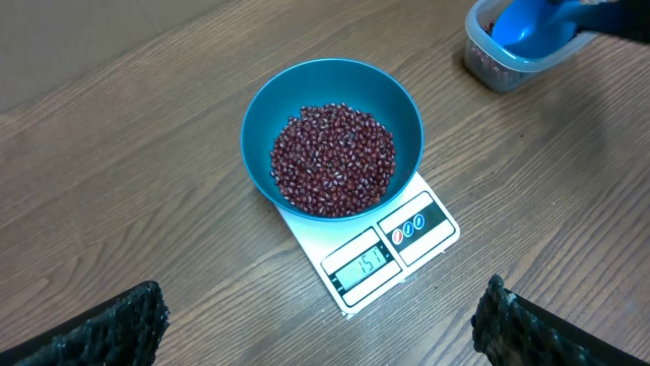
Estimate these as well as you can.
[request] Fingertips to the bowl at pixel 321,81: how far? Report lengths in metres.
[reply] 0.293
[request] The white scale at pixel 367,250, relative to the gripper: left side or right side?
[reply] right
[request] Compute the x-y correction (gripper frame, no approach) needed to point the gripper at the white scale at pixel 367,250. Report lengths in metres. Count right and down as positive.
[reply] [0.043, 0.142]
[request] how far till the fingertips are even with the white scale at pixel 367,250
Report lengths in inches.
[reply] 8.2
